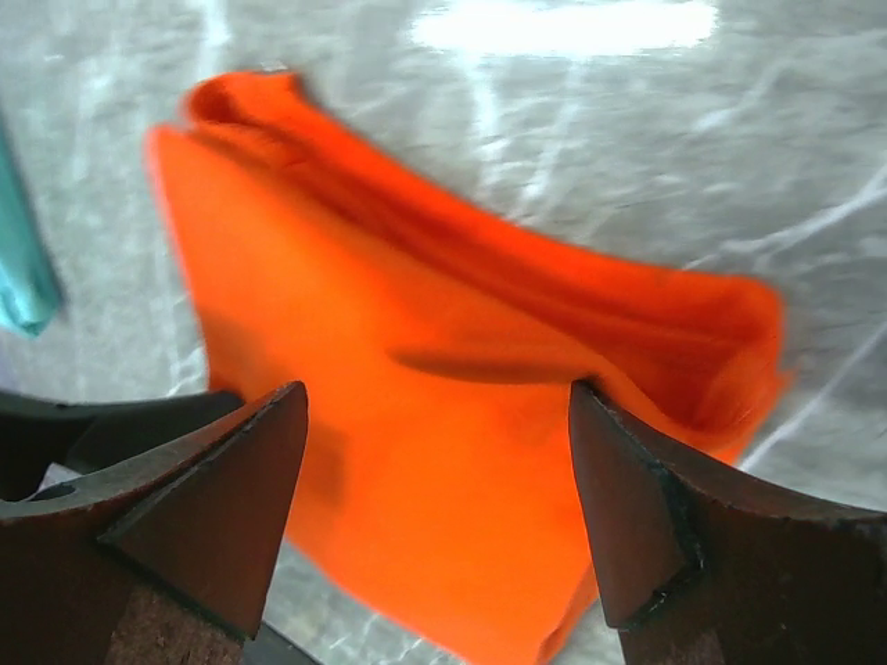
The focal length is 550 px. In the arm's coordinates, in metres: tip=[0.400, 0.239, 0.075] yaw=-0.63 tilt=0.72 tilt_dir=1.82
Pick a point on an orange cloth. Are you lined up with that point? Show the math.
Orange cloth: pixel (438, 326)
Where the gripper would land if lowered straight down: (474, 368)
Offset right in the picture ≈ -0.012 m
Offset up in the picture ≈ 0.011 m
Picture right, in the arm's axes = (cos(yaw), sin(yaw)) = (cos(-0.63), sin(-0.63)) = (0.808, -0.589)
Picture up, in the arm's axes = (-sin(yaw), cos(yaw)) = (0.589, 0.808)
Move = offset right × picture right + offset up × picture up = -0.012 × (0.808, -0.589) + 0.011 × (0.589, 0.808) = (-0.003, 0.016) m
Goal = tip + move = (0.400, 0.239) + (-0.003, 0.016) = (0.397, 0.255) m
Length of the move = √((-0.003)² + 0.016²) = 0.016 m
Lined up (within 0.02 m)? 0.016 < 0.02, so yes
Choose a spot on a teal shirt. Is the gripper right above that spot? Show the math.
Teal shirt: pixel (29, 291)
Where the gripper would land if lowered straight down: (474, 368)
Offset right in the picture ≈ -0.388 m
Offset up in the picture ≈ -0.060 m, after correcting for the viewing angle (in raw pixels, the point is above the landing spot)
Picture right, in the arm's axes = (cos(yaw), sin(yaw)) = (cos(-0.63), sin(-0.63)) = (0.808, -0.589)
Picture up, in the arm's axes = (-sin(yaw), cos(yaw)) = (0.589, 0.808)
Move = offset right × picture right + offset up × picture up = -0.388 × (0.808, -0.589) + (-0.060) × (0.589, 0.808) = (-0.349, 0.180) m
Goal = tip + move = (0.400, 0.239) + (-0.349, 0.180) = (0.051, 0.419) m
Length of the move = √((-0.349)² + 0.180²) = 0.393 m
Lined up (within 0.02 m)? 0.393 ≥ 0.02, so no
